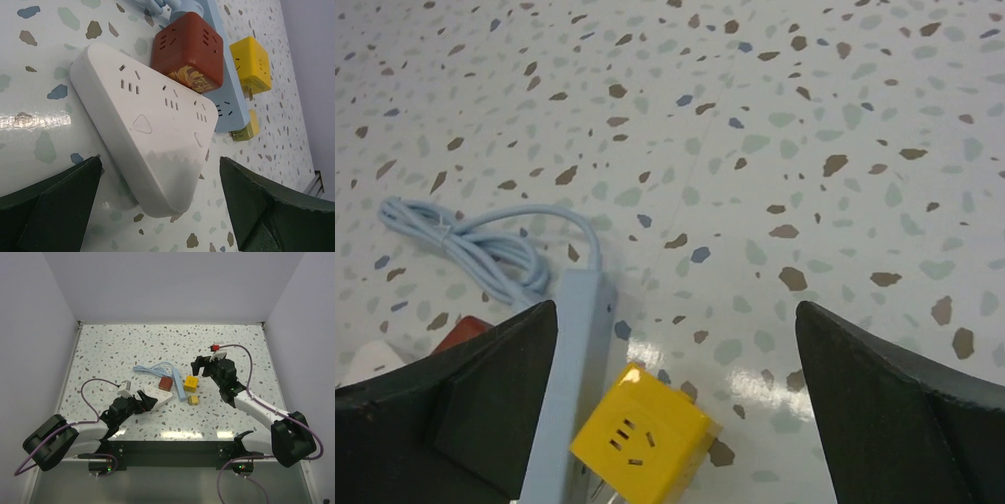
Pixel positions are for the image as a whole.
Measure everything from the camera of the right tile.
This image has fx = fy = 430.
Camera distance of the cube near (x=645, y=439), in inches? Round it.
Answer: I'd say 9 in.
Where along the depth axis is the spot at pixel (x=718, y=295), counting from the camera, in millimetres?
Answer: About 314 mm from the camera.
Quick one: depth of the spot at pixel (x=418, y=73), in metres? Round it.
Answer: Depth: 0.50 m.
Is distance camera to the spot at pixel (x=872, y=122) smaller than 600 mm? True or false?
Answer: True.
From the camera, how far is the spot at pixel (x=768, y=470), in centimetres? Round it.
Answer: 26 cm from the camera.
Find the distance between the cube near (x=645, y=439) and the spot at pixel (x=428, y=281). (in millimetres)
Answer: It comes to 258 mm.
